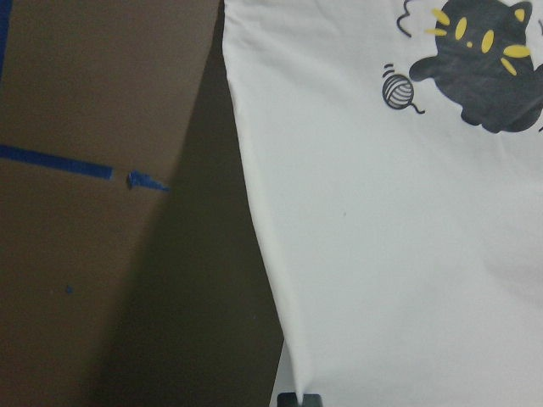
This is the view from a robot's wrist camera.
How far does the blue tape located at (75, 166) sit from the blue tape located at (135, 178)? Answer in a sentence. The distance separating the blue tape located at (135, 178) and the blue tape located at (75, 166) is roughly 4.5 centimeters.
